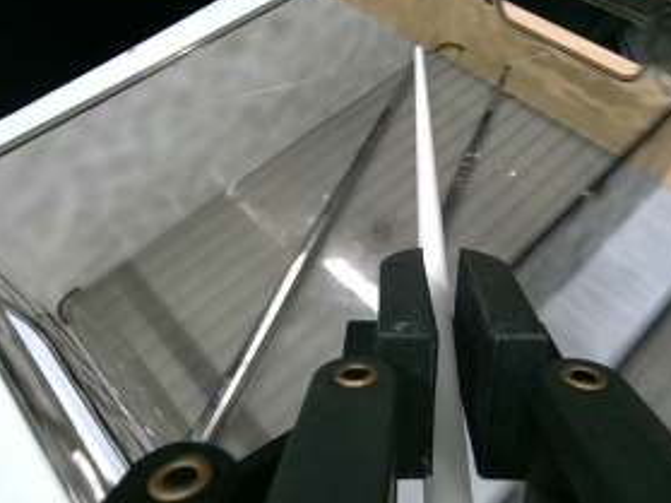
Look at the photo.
Operator: What's the depth of the surface at (90, 285) in this frame?
a) 8.7 centimeters
b) 24.4 centimeters
c) 14.6 centimeters
Robot: b
Operator: depth from camera for the surface at (410, 109)
a) 44.2 centimeters
b) 70.0 centimeters
c) 110.7 centimeters
d) 28.0 centimeters
Robot: d
Operator: How far away from the viewer does the surface at (359, 220) sit?
a) 116.7 centimeters
b) 53.4 centimeters
c) 24.4 centimeters
Robot: c
Operator: The surface at (275, 78) or the surface at (297, 383), which one's closer?
a) the surface at (297, 383)
b) the surface at (275, 78)
Robot: a
Operator: Distance of the surface at (227, 427) from the lens?
a) 8.2 centimeters
b) 20.2 centimeters
c) 12.8 centimeters
d) 5.2 centimeters
Robot: b
